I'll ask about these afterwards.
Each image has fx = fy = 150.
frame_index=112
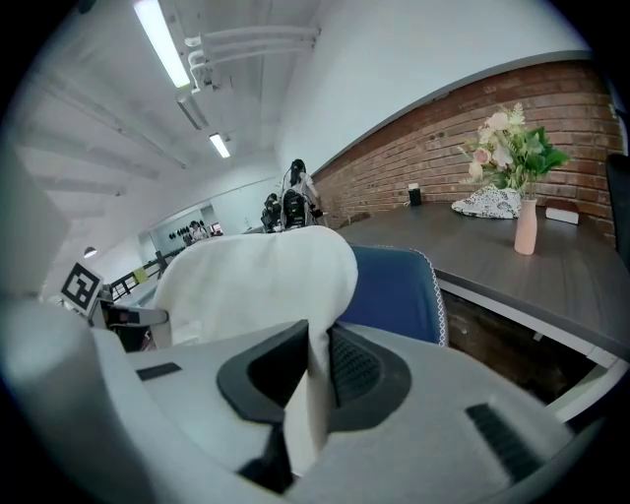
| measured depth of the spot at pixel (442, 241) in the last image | 394 millimetres |
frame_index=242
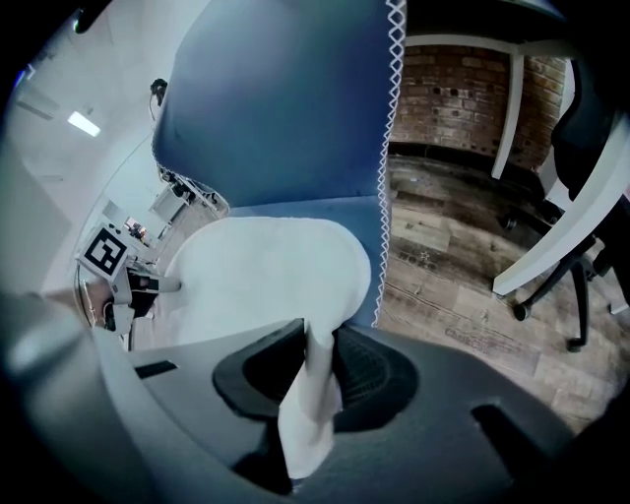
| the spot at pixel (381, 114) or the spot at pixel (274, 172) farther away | The spot at pixel (274, 172) |
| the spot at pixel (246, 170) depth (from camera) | 220 millimetres |
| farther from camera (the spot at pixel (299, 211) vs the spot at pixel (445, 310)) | The spot at pixel (445, 310) |
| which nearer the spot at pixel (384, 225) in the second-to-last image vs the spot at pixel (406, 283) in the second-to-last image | The spot at pixel (406, 283) in the second-to-last image |
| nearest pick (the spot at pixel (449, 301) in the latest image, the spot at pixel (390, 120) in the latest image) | The spot at pixel (390, 120) in the latest image |
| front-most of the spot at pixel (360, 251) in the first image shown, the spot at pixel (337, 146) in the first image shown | The spot at pixel (360, 251) in the first image shown |
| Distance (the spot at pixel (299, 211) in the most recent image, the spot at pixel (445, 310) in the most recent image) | 566 millimetres |
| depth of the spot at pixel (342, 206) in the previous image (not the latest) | 2188 millimetres |
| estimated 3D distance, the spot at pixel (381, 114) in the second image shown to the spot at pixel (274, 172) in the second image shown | 160 millimetres |
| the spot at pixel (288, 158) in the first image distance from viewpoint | 3304 millimetres |
